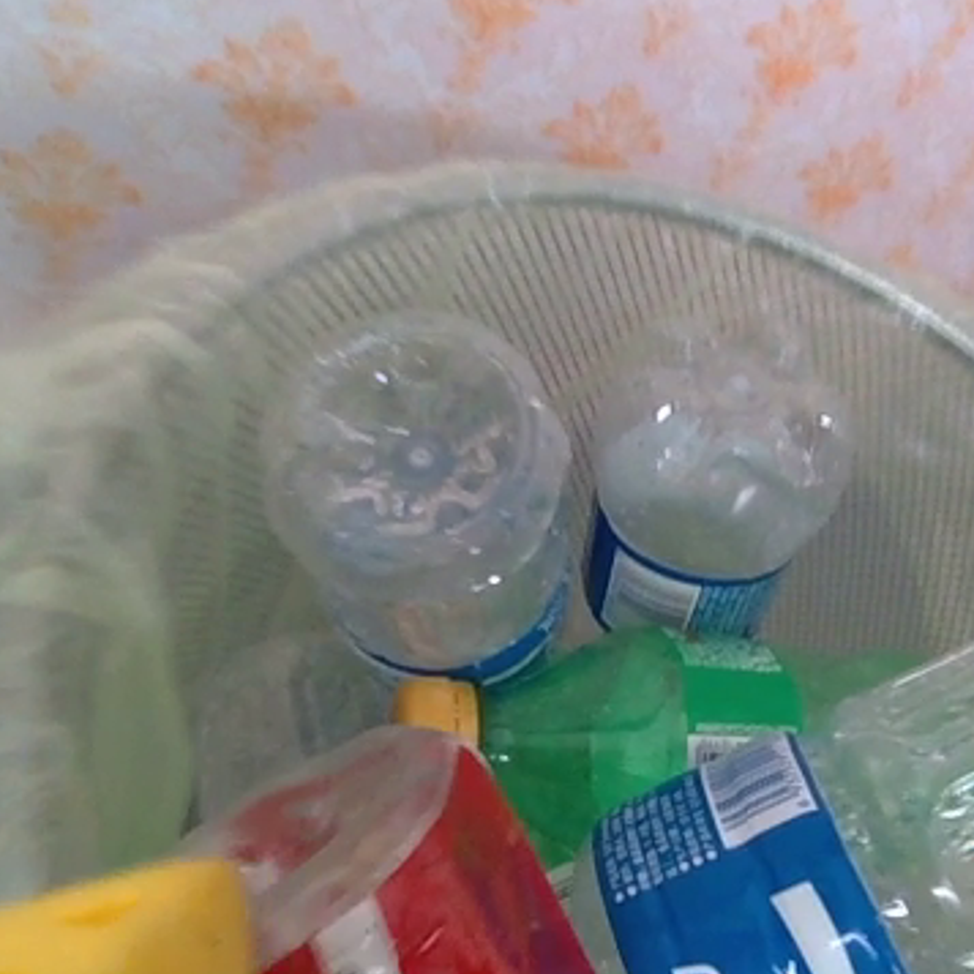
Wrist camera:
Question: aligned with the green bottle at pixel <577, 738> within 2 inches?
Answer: No.

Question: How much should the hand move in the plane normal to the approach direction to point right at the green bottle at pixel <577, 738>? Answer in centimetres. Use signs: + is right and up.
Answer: (-0.9, -8.3)

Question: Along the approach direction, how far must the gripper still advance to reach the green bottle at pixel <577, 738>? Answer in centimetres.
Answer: 13.2

